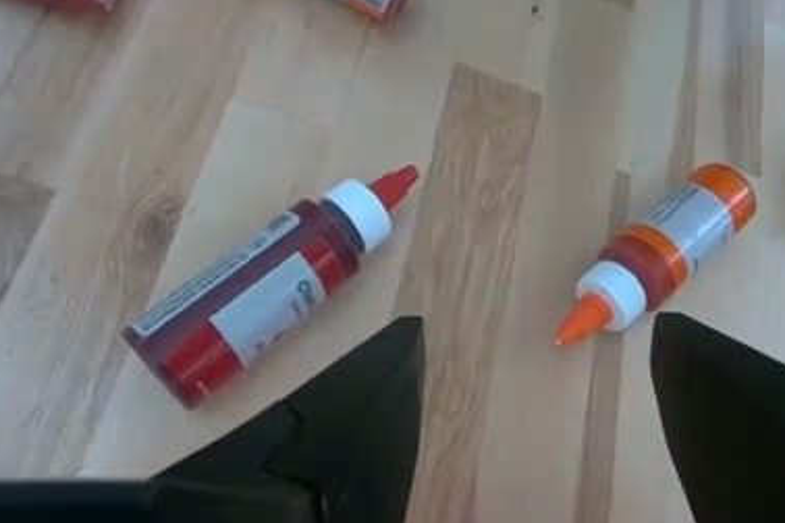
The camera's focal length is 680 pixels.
Physically, the red sauce bottle at (202, 335) is about 4.7 inches in length.
The image puts the red sauce bottle at (202, 335) at a depth of 8.4 inches.
For the red sauce bottle at (202, 335), the width is 1.3 inches.
For the small orange-capped bottle at (655, 254), the width is 1.3 inches.
